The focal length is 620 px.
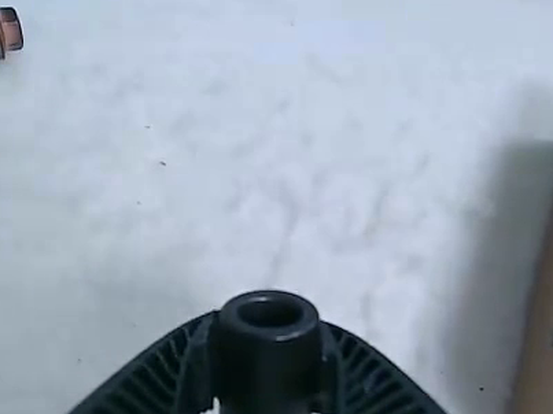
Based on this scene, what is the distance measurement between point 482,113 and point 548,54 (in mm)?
61

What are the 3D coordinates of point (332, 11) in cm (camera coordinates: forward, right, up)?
(29.6, 2.6, 9.1)

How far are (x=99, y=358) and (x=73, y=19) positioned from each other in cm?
14.9

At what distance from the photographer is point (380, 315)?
0.698ft

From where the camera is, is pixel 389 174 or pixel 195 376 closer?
pixel 195 376

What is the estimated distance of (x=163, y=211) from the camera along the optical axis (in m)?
0.221

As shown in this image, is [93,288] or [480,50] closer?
[93,288]

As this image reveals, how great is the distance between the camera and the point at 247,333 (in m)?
0.115

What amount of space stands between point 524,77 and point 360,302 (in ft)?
0.495

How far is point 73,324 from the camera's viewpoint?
7.61 inches

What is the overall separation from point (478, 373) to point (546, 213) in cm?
8.0

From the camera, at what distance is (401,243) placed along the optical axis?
0.231 metres

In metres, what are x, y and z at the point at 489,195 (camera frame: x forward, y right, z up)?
(0.250, 0.086, 0.005)

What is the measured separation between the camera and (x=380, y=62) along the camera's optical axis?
0.282 m

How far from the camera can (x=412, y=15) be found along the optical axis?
0.304m

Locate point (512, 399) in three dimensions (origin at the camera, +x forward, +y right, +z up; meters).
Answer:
(0.197, 0.077, -0.063)

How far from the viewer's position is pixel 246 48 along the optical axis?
272 millimetres

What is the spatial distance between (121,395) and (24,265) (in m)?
0.113

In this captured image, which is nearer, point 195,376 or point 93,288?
point 195,376

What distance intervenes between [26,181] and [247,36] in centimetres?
11.5

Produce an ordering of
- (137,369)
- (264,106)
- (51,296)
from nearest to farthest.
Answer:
(137,369), (51,296), (264,106)

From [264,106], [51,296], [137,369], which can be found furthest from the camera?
[264,106]

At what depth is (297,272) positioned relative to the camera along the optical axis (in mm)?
217
